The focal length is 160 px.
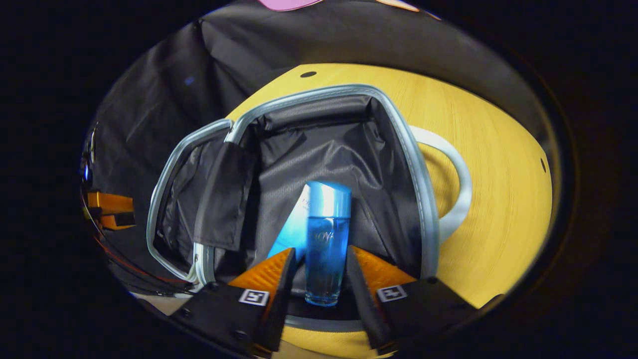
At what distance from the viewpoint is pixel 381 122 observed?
179 millimetres

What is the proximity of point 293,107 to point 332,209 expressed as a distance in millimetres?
200

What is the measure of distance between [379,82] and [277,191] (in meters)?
0.402

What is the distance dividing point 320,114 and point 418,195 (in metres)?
0.197

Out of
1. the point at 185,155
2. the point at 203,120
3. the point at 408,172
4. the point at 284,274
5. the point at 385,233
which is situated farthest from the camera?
the point at 203,120

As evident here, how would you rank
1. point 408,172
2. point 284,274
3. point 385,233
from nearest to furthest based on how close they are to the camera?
point 284,274 < point 408,172 < point 385,233

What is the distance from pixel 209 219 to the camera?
14.2 centimetres

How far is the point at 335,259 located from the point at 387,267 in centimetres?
4.4

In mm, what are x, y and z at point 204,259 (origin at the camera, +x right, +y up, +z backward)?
(-118, -87, -118)

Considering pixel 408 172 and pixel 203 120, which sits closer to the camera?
pixel 408 172

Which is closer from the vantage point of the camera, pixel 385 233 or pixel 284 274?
pixel 284 274

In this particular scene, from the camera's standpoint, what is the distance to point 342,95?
213 millimetres

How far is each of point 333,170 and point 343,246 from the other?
0.114 metres

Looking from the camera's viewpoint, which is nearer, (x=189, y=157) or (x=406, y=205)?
(x=406, y=205)

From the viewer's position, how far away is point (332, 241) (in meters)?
0.122

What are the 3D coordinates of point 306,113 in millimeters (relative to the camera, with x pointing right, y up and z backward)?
(-20, 130, -232)

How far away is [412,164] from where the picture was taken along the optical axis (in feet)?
0.394

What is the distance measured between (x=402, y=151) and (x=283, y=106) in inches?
7.92

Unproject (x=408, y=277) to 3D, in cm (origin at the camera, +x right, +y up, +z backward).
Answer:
(5.7, -6.6, -7.4)

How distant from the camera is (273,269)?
10.0cm

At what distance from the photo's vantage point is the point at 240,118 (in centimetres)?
21.5

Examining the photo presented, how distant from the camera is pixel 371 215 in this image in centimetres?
16.4

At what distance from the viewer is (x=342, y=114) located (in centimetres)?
22.3
